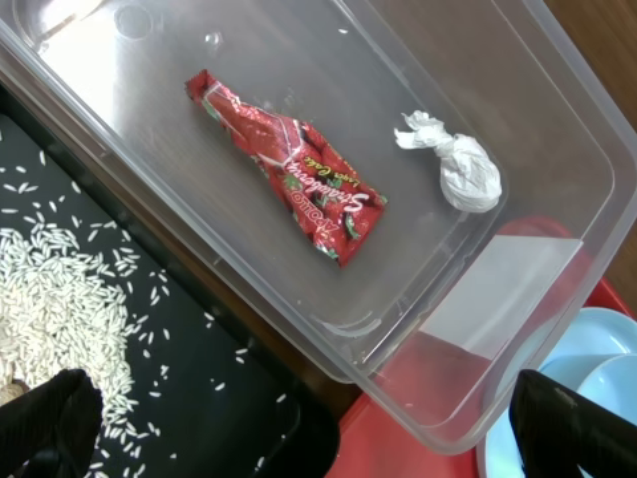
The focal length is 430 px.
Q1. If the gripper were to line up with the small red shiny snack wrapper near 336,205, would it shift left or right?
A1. Right

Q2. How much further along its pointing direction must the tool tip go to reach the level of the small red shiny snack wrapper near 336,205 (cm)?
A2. 17.2cm

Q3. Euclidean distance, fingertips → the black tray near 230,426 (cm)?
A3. 17.5cm

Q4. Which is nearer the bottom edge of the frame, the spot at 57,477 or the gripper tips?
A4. The spot at 57,477

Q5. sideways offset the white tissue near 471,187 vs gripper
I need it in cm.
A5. Right 10.4cm

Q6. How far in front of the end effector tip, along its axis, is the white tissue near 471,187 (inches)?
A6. 7.3in

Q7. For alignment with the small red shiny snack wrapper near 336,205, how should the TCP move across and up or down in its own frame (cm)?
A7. Right 1.9cm, down 2.3cm

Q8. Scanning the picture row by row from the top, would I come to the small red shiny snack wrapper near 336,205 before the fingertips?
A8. Yes

